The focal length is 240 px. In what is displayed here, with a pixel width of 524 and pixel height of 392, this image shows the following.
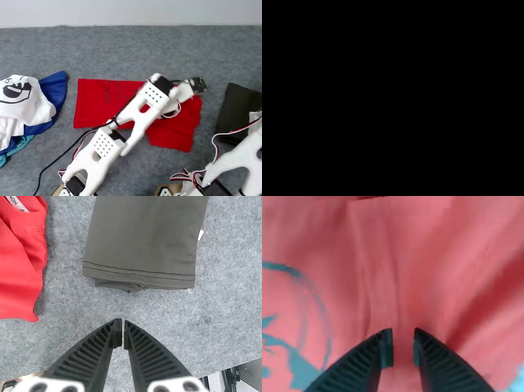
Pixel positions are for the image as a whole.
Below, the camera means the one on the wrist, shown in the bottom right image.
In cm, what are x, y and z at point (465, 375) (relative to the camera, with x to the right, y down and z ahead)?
(2.8, 3.1, 9.3)

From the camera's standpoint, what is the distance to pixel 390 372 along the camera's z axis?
0.146 meters

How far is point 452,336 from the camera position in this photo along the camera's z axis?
14.3 cm

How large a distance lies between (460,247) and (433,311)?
0.129ft

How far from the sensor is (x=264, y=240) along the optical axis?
150 mm

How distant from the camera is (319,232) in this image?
0.454ft

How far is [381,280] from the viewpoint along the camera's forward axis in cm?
14.1

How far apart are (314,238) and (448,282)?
0.078 metres

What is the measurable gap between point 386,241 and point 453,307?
0.174 ft

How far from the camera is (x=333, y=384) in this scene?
0.299ft

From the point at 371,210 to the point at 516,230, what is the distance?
0.076 meters

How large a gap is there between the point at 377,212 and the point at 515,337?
0.347 feet

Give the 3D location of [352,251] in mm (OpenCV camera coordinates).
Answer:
(-22, -23, 137)

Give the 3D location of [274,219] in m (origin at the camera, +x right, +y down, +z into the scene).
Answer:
(-0.065, -0.042, 0.141)

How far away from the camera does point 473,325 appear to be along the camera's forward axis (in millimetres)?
138

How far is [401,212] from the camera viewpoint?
0.127 meters

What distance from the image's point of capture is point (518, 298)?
128 mm

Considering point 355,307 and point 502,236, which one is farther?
point 355,307

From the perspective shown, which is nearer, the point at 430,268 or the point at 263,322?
the point at 430,268

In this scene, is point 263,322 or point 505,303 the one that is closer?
point 505,303

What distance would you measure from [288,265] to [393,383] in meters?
0.095
